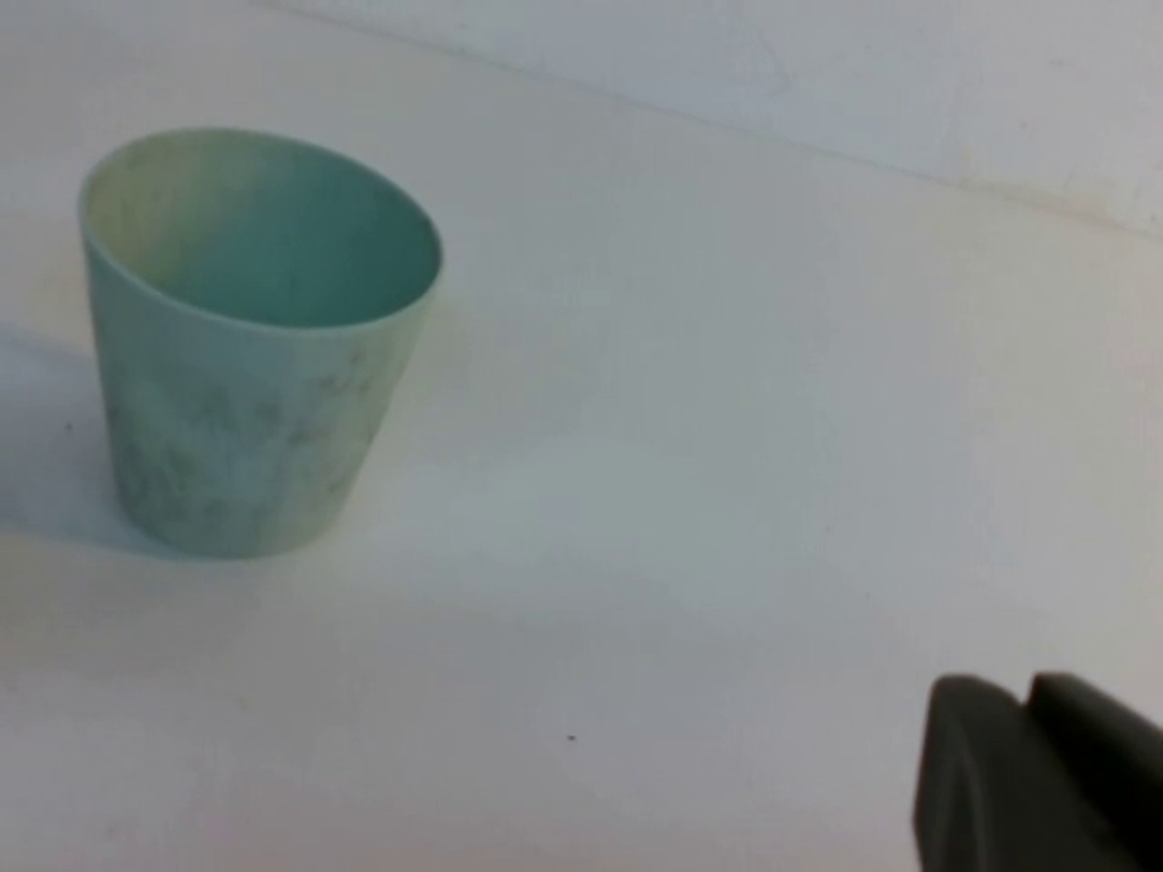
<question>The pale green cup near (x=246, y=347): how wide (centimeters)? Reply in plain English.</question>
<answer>Width-wise, the pale green cup near (x=246, y=347) comes in at 7.3 cm.</answer>
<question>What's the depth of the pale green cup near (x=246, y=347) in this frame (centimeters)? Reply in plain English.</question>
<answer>The pale green cup near (x=246, y=347) lies at roughly 22.6 cm from the camera.</answer>
